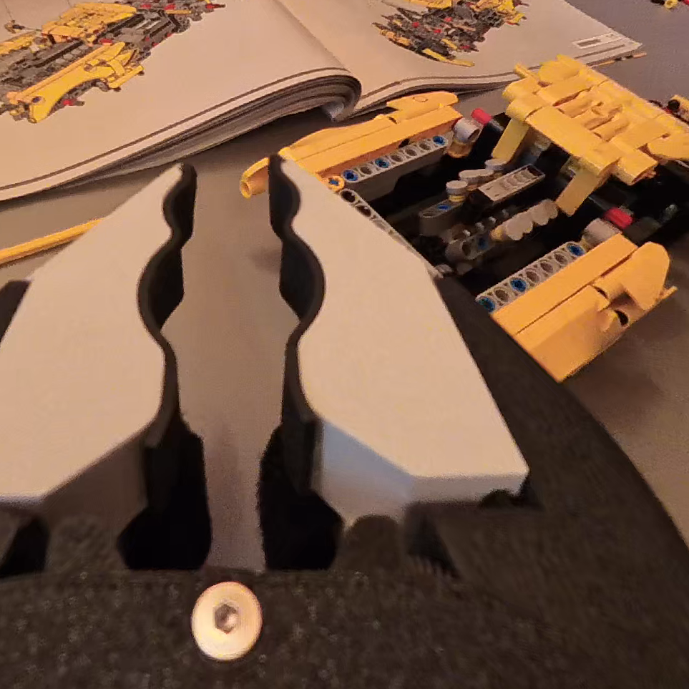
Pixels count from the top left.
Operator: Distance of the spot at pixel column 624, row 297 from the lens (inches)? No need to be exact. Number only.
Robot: 8
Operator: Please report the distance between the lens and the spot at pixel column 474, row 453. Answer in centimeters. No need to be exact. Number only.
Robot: 8
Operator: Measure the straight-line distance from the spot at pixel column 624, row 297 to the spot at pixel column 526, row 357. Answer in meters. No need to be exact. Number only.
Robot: 0.14
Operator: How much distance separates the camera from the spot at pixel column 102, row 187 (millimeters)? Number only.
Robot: 225
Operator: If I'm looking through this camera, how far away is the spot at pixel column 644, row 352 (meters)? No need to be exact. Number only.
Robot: 0.26
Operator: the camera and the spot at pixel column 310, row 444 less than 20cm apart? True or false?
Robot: True
